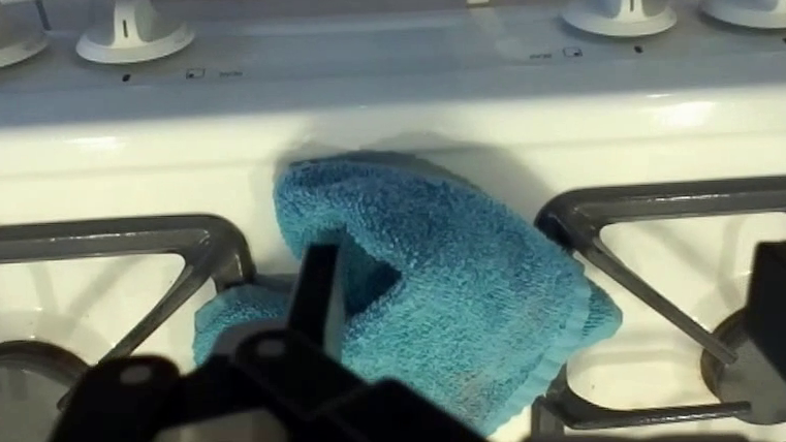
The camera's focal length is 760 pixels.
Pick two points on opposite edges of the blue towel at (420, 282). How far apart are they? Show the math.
Actual size ≈ 14.4 cm
Opposite edges: (280, 180), (552, 378)
Size in the image = √((552 − 280)² + (378 − 180)²) = 336 px
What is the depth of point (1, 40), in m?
0.379
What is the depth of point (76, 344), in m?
0.395
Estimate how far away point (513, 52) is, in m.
0.374
